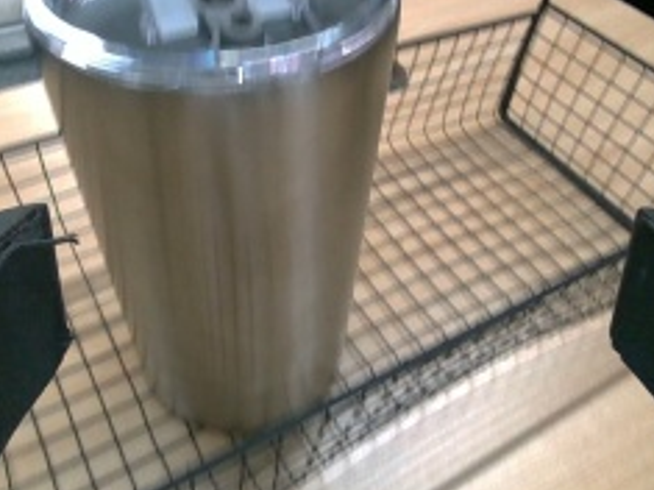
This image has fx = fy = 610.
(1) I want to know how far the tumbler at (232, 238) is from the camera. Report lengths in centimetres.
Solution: 15.4
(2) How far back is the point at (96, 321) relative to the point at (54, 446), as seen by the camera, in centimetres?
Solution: 3.9
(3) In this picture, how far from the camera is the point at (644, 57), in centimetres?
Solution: 45.5
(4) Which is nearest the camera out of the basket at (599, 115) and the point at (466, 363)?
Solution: point at (466, 363)
